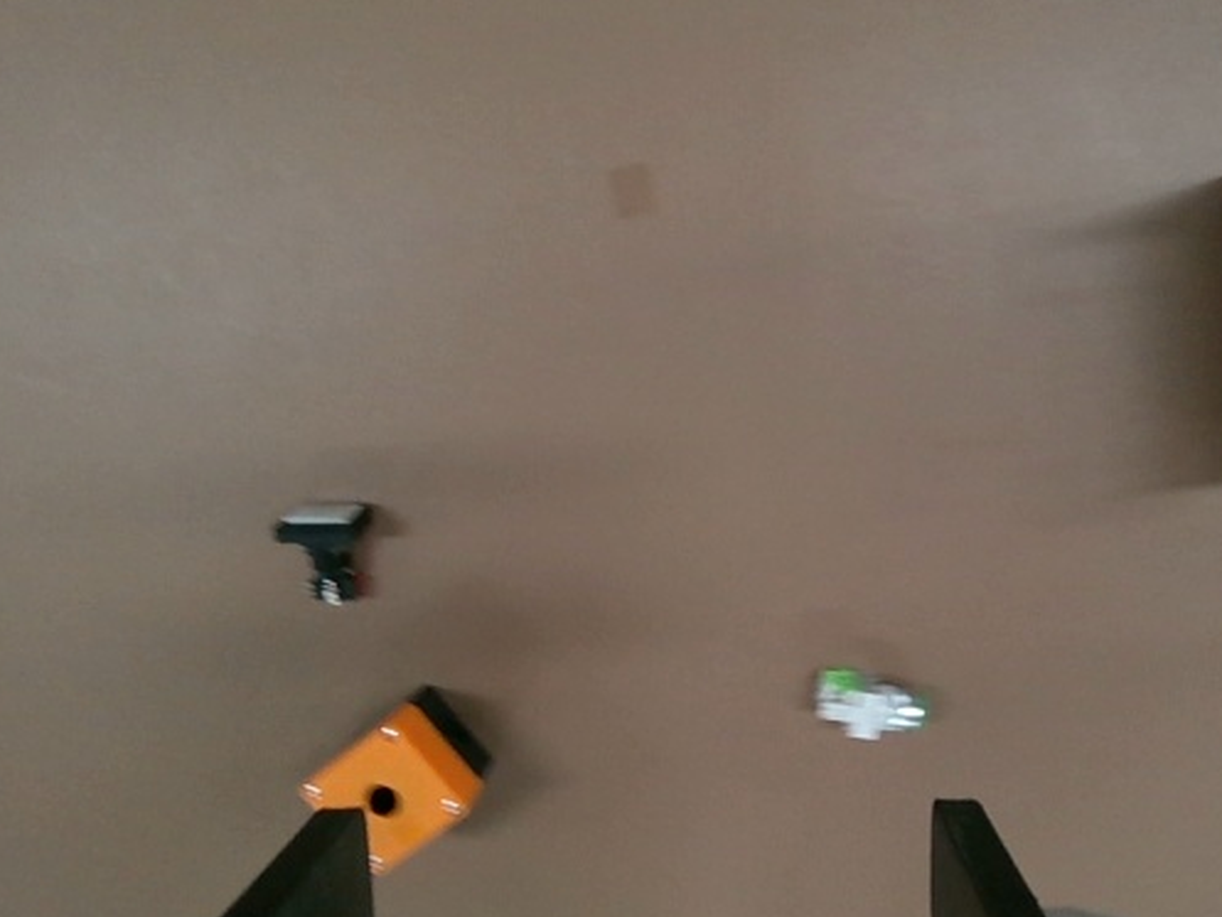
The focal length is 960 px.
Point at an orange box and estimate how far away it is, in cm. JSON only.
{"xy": [416, 773], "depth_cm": 57.3}
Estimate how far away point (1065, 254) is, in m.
0.56
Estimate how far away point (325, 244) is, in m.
0.58
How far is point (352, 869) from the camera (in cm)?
14.7
